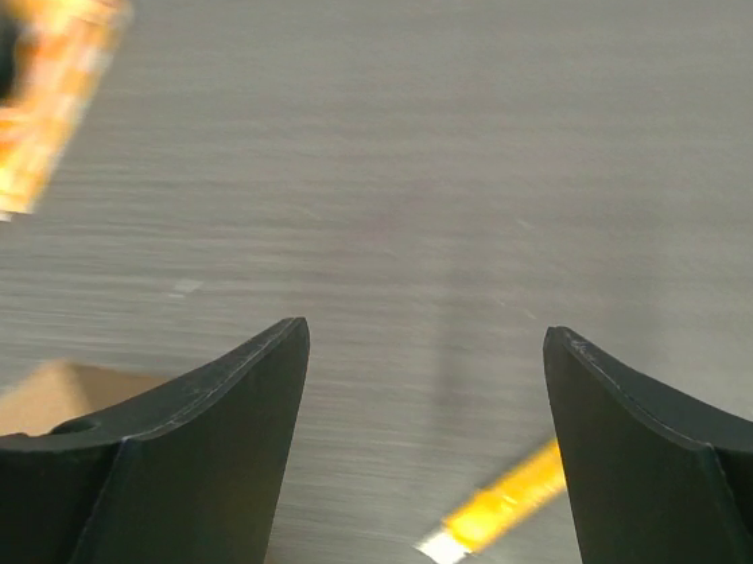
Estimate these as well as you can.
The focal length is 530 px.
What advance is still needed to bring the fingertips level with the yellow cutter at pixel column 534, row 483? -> roughly 0.8in
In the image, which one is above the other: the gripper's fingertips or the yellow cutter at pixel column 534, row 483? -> the gripper's fingertips
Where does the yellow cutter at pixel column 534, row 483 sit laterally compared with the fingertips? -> right by 2.4in
